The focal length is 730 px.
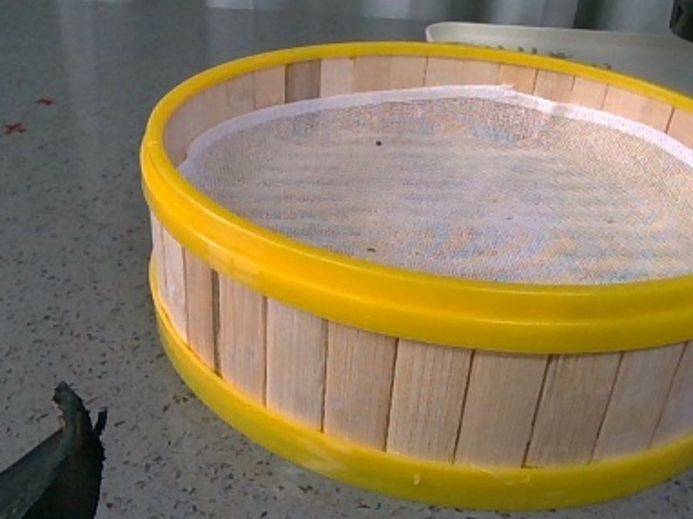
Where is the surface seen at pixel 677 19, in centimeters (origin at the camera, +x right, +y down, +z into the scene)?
(18.7, -13.5, 41.7)

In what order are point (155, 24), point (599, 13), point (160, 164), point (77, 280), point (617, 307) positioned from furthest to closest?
point (599, 13) > point (155, 24) > point (77, 280) > point (160, 164) > point (617, 307)

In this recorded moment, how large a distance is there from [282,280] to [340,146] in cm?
16.9

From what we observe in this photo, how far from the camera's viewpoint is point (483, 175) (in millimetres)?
317

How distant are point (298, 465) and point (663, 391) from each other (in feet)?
0.324

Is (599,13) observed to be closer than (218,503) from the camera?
No

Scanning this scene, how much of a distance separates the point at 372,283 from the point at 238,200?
0.405ft

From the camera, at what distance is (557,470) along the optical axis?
7.31 inches

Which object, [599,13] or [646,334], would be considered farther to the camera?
[599,13]

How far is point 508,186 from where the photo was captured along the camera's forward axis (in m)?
0.309

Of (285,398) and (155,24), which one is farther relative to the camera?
(155,24)

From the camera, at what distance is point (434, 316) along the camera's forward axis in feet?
0.536

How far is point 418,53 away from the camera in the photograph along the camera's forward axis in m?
0.348

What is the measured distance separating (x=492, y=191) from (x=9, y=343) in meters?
0.194

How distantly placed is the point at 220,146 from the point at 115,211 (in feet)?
0.219

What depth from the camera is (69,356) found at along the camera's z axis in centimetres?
23.7

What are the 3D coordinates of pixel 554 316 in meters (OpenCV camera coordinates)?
(0.046, 0.013, 0.162)

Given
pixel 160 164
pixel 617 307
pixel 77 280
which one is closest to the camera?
pixel 617 307

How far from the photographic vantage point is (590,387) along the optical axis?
174 millimetres

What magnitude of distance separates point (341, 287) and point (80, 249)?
0.170m

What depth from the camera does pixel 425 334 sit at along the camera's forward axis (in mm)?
165

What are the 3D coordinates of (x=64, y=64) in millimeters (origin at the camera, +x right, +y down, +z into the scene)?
(-205, -142, 527)

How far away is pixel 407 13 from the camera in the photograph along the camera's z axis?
28.27 inches
